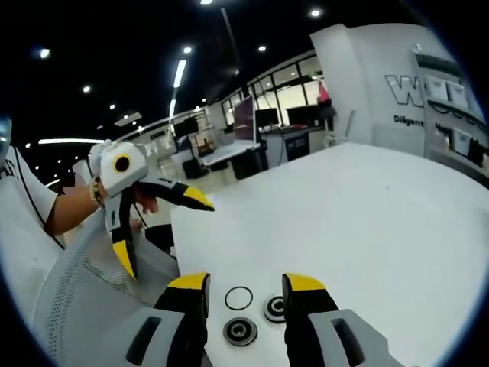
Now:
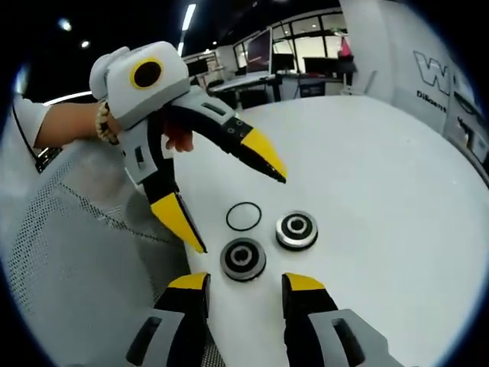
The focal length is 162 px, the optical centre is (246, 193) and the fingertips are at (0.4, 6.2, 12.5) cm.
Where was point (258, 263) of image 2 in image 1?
[251, 334]
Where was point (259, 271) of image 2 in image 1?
[252, 338]
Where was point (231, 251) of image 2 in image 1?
[231, 327]
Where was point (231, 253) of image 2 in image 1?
[231, 328]
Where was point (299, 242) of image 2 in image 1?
[282, 317]
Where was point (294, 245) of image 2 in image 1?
[279, 320]
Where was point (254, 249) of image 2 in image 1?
[247, 325]
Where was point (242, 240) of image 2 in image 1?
[238, 319]
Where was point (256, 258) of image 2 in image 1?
[249, 331]
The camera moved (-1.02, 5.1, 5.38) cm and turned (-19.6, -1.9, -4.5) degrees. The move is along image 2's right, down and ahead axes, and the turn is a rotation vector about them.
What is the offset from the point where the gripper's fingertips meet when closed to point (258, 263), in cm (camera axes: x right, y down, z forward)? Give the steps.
Same point in image 1: (251, 334)
Lens distortion: too large to triangulate
Estimated depth ≈ 13.3 cm
Right of the camera ≈ 1.1 cm
Down from the camera ≈ 6.2 cm
Offset = (right, down, depth) - fingertips = (1.1, 6.2, 13.3) - (0.4, 6.2, 12.5) = (0.7, 0.0, 0.8) cm
Would the fingertips close on that exact spot? maybe
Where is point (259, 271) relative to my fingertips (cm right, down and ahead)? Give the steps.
Same point in image 1: (252, 338)
Lens distortion: too large to triangulate
Estimated depth ≈ 12.9 cm
Right of the camera ≈ 1.1 cm
Down from the camera ≈ 6.8 cm
Offset = (right, down, depth) - fingertips = (1.1, 6.8, 12.9) - (0.4, 6.2, 12.5) = (0.7, 0.6, 0.4) cm
Would the fingertips close on that exact spot? yes
